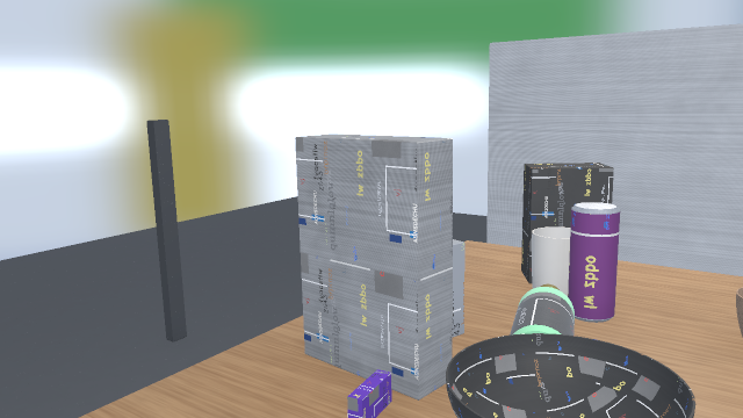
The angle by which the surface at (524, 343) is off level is 82 deg.
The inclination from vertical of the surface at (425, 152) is 0 deg.
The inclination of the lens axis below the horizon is 11 deg.
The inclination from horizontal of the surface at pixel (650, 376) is 74 deg.
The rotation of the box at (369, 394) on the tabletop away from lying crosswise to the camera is 62 deg.
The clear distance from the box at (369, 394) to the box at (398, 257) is 17 millimetres.
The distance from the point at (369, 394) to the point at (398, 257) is 116 millimetres.
